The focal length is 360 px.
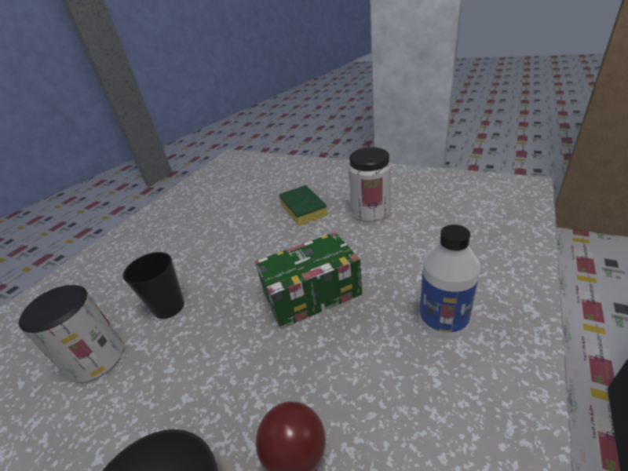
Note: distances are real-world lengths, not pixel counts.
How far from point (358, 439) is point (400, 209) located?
16.83 inches

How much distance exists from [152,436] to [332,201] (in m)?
0.51

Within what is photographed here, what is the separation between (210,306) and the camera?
21.34 inches

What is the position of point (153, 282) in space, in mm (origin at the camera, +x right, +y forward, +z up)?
(-216, 481, -63)

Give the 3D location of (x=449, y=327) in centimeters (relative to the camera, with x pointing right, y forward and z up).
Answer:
(16.3, 43.1, -11.1)

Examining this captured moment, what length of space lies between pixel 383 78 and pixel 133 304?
3.970 ft

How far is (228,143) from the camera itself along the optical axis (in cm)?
280.3

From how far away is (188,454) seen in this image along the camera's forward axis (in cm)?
36.0

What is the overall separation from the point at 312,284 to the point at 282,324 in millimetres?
72

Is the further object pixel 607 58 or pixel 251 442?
pixel 607 58

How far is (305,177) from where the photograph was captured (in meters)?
0.84

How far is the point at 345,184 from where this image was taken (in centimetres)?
79.2

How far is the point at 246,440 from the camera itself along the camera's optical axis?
14.88 inches

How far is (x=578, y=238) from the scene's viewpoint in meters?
1.46

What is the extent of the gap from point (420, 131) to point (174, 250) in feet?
3.67

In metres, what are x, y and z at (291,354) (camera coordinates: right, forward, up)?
(-0.029, 0.456, -0.152)

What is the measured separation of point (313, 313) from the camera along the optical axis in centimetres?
50.0

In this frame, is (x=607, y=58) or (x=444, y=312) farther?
(x=607, y=58)

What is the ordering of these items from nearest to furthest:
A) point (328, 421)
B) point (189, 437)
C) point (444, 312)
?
point (189, 437)
point (328, 421)
point (444, 312)

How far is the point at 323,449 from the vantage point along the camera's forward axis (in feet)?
1.07

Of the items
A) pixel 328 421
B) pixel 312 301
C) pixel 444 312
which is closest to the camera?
pixel 328 421

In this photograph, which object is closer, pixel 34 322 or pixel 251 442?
pixel 251 442

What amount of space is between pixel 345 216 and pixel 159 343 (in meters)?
0.39
